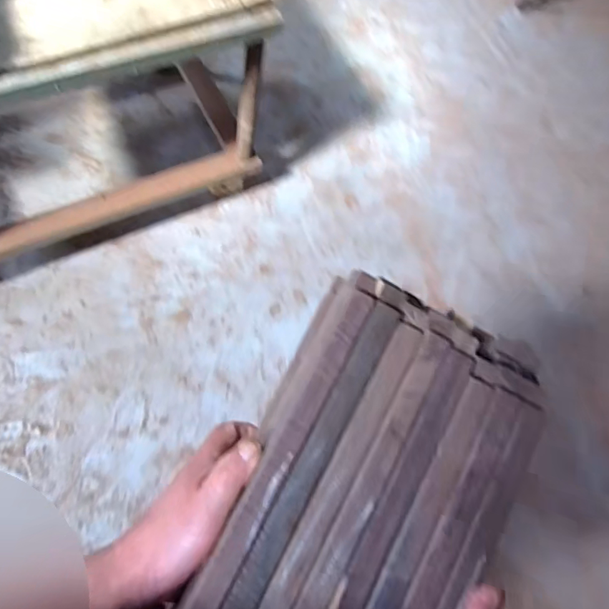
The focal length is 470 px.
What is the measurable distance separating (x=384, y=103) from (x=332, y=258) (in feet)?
2.402

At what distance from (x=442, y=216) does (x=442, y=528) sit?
143.6 cm

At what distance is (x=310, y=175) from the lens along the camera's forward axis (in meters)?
1.684

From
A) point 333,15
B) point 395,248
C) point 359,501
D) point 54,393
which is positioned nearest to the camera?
point 359,501

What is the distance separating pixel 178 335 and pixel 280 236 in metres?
0.466

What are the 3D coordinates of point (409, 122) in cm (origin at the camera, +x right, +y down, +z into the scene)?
(40.5, -71.9, 180.4)

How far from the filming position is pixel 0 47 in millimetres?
800

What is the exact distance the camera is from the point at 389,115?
1793 mm

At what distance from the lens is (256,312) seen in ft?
4.856

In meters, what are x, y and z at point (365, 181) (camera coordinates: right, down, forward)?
(0.215, -0.456, 1.687)

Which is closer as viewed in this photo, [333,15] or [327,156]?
[327,156]

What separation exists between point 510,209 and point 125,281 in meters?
1.392

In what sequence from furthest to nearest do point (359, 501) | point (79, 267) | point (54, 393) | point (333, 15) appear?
1. point (333, 15)
2. point (79, 267)
3. point (54, 393)
4. point (359, 501)

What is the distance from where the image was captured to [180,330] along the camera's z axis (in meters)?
1.412

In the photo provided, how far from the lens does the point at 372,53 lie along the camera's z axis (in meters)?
1.922

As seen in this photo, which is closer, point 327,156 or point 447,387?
point 447,387

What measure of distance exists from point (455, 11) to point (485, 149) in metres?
0.705

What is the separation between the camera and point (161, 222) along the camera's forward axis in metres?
1.505

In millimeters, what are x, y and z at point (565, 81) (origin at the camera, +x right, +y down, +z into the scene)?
(1111, -973, 2034)

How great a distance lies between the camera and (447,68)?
1953mm

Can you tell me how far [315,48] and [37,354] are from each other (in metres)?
1.585

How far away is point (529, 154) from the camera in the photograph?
1.931 m

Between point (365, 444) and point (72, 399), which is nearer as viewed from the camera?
point (365, 444)
